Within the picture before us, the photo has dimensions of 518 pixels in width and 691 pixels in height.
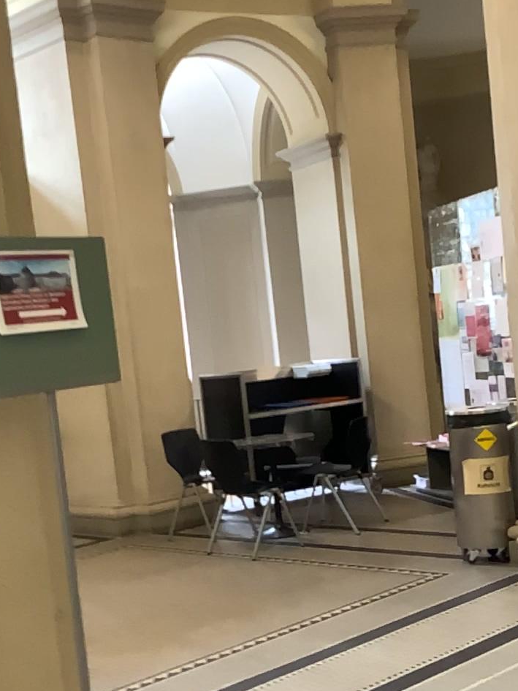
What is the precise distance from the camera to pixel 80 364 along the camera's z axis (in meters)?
3.09

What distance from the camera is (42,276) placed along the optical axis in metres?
3.00

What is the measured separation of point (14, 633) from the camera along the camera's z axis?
126 inches

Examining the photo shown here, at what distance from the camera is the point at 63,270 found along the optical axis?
3054mm

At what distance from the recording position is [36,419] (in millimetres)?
3322

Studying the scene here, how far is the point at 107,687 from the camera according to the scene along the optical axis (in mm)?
4885
